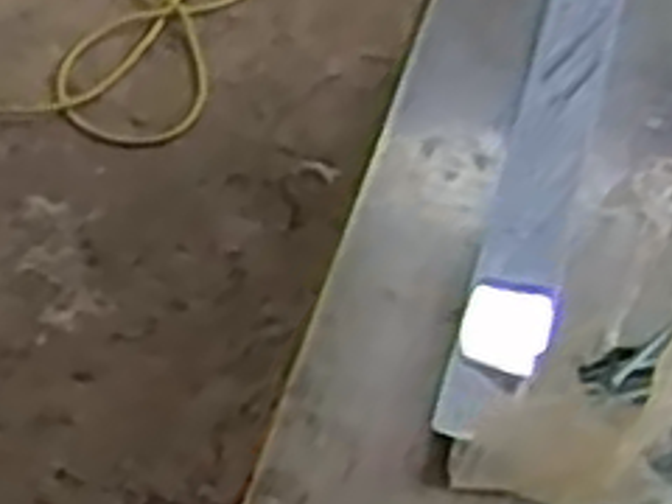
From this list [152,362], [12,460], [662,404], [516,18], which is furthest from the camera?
[152,362]

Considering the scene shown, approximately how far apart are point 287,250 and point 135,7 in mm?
451

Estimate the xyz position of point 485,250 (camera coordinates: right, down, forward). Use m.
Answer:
(0.047, 0.000, 0.530)

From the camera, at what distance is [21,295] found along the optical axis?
1569mm

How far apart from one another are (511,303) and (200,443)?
3.206 feet

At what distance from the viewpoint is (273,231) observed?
1.716m

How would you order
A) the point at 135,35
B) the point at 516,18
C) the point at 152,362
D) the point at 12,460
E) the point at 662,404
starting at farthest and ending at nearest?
the point at 135,35, the point at 152,362, the point at 12,460, the point at 516,18, the point at 662,404

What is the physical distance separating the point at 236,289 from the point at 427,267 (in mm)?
1108

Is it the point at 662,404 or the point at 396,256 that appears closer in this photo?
the point at 662,404

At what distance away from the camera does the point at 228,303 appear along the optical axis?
1.609 metres

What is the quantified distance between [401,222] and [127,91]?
4.550 ft

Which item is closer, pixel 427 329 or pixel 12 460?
pixel 427 329

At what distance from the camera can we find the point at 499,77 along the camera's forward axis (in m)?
0.618

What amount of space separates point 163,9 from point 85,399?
0.633 meters

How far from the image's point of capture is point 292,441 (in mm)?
472

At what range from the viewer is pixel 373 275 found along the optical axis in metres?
0.533

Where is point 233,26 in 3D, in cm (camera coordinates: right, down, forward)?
(-12.4, -27.3, 203.9)

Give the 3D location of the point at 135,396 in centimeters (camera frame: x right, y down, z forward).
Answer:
(-18.0, 13.0, 150.2)

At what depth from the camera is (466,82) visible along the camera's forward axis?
624 mm

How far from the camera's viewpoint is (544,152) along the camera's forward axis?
58.6 cm

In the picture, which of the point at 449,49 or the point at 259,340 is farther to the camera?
the point at 259,340

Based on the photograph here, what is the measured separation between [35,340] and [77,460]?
0.133 m

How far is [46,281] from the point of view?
158.6 centimetres
